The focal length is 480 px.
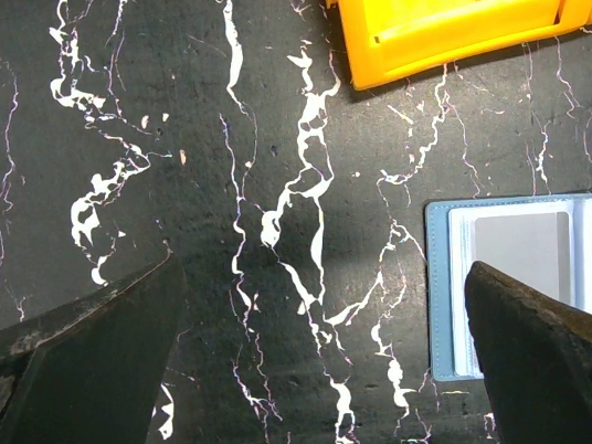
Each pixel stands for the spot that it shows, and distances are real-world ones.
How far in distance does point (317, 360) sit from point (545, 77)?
0.679 ft

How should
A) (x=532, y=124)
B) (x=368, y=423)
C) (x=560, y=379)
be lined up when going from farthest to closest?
(x=368, y=423)
(x=532, y=124)
(x=560, y=379)

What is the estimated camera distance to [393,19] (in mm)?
253

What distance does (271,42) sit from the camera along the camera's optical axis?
26.4 centimetres

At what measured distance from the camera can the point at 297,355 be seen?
0.918 feet

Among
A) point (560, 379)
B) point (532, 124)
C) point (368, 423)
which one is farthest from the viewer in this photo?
point (368, 423)

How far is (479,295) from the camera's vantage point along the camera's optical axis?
0.133 meters

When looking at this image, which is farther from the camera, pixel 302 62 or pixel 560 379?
pixel 302 62

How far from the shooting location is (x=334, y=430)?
0.929 feet

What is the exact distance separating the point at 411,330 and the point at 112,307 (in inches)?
8.04

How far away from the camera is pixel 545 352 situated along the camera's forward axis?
0.093 m

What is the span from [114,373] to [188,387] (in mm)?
190

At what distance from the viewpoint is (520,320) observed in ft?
0.342

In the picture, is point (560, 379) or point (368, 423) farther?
point (368, 423)

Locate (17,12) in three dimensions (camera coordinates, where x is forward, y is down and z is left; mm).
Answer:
(270, -116, 154)

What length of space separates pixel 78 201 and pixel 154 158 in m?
0.050

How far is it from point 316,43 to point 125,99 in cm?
11.1

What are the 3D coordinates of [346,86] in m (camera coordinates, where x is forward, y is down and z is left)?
(0.263, -0.075, -0.028)

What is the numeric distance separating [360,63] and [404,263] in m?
0.114

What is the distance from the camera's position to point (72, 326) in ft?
0.310

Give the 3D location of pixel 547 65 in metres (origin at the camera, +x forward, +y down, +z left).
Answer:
(0.256, -0.088, -0.141)

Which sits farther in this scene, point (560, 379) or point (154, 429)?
point (154, 429)

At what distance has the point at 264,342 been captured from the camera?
0.280m
